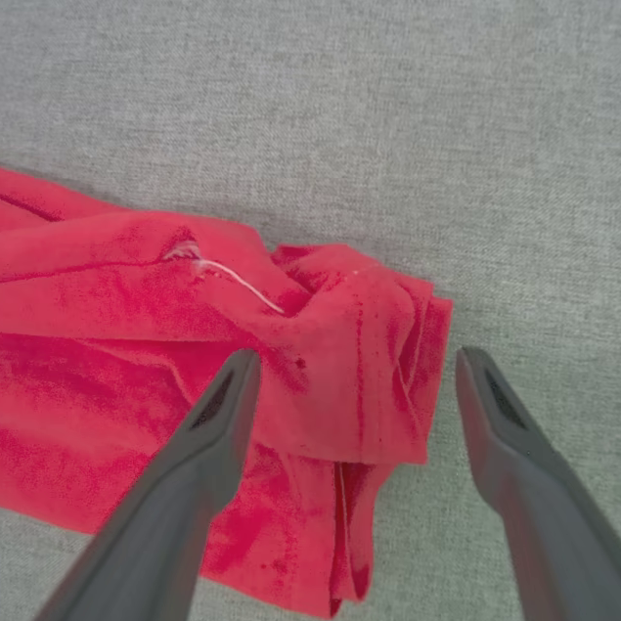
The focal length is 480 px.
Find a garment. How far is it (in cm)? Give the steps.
Position in the image: (16, 318)
Endpoints: (13, 510), (93, 198)
Span in the image = √((93 − 13)² + (510 − 198)²) = 322 px
Physical span ≈ 10.5 cm
Depth = focal length × physical span ÷ span in the image = 480 × 10.5 ÷ 322 = 15.7 cm
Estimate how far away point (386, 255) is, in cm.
15.0
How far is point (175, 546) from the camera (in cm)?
6.5
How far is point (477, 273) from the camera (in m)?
0.145
